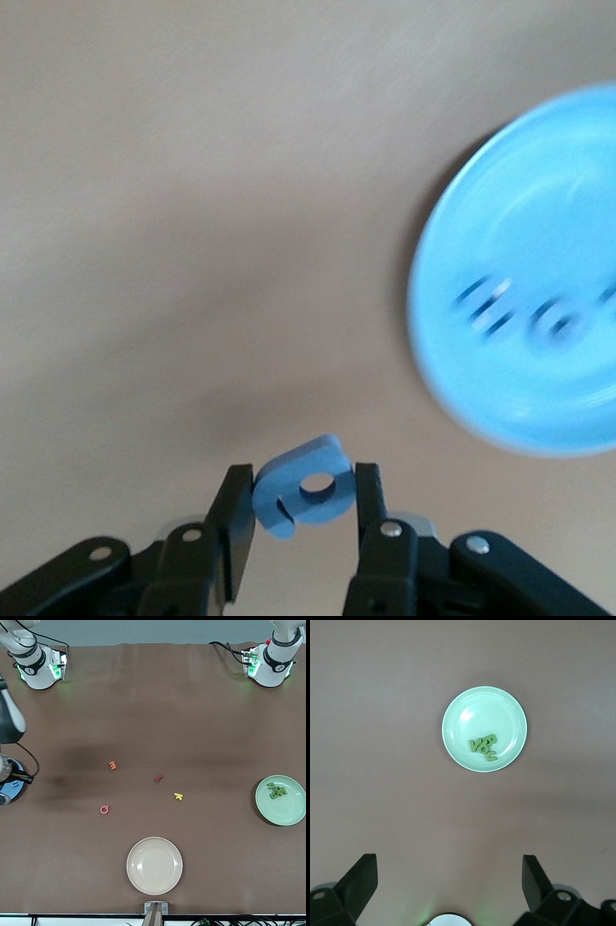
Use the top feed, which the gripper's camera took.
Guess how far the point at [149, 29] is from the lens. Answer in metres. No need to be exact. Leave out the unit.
0.24
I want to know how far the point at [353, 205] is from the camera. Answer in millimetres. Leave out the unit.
262
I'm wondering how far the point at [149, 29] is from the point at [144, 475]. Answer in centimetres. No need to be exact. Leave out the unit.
24
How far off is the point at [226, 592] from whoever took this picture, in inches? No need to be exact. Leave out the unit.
5
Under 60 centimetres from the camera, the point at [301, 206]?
yes
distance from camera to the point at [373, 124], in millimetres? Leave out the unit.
250
